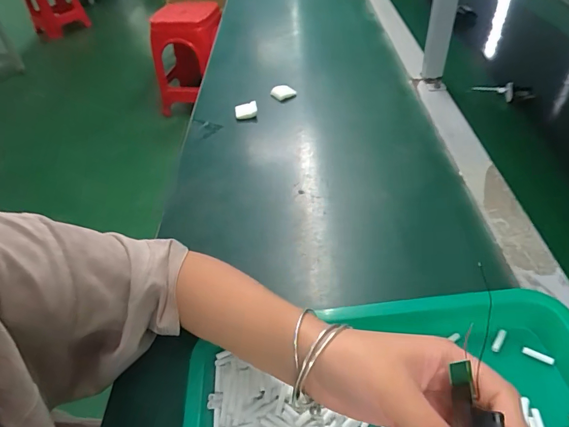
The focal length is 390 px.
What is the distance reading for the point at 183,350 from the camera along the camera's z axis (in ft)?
1.17

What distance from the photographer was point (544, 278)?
403 mm

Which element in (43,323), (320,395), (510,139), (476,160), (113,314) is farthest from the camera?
(510,139)

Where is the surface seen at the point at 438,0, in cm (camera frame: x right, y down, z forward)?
(29.4, -40.6, 74.8)

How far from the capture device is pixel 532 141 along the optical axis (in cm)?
72.2

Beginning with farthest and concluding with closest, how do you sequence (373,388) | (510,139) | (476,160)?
(510,139) → (476,160) → (373,388)

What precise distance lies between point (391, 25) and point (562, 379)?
0.93m

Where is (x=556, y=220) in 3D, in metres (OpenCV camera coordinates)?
(0.570, 0.014, 0.821)

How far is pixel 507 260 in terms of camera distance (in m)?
0.42

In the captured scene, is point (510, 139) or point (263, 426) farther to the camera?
point (510, 139)

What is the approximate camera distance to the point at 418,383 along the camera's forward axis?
0.20 metres

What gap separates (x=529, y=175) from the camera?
780 mm

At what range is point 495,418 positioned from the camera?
0.17 meters

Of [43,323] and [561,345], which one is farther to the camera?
[561,345]

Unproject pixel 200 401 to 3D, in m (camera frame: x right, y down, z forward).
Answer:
(-0.067, 0.150, 0.312)

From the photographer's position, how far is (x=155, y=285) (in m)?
0.31

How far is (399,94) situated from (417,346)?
0.56m

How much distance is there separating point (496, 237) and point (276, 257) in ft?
0.82

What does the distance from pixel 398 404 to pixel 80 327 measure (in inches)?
9.28

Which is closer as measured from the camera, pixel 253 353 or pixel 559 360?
pixel 253 353

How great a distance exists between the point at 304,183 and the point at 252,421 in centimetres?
30.5

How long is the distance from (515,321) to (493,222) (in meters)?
0.14

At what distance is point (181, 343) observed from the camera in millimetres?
359
